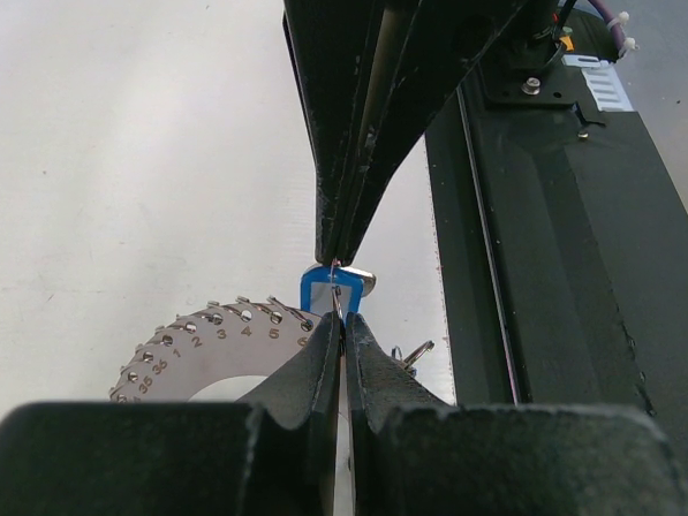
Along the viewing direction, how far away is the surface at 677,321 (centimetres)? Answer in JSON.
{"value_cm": 25.2}
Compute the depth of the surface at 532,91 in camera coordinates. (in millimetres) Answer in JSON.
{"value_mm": 348}
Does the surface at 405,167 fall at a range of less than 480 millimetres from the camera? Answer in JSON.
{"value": true}
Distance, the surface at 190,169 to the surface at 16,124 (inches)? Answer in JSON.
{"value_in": 5.4}
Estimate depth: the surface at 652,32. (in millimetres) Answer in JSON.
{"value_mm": 403}
